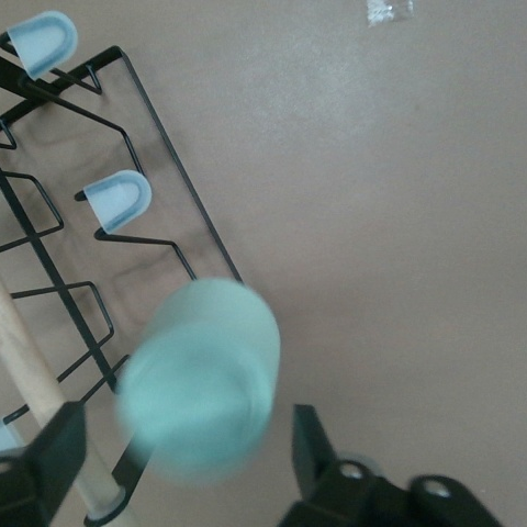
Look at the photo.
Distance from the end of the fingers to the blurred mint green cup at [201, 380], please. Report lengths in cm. 1.5 cm
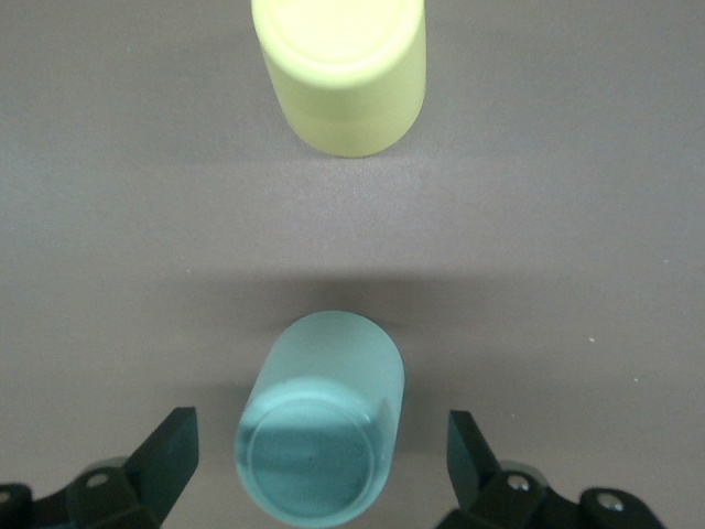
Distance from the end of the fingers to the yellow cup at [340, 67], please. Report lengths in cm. 12.7 cm
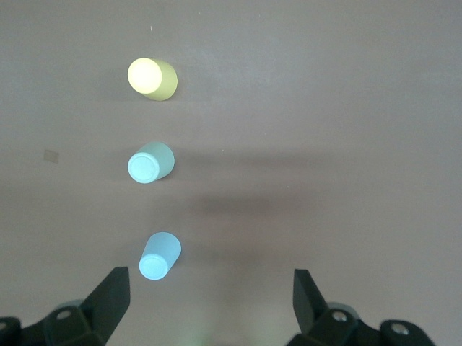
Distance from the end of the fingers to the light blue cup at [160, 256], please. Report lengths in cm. 39.9 cm
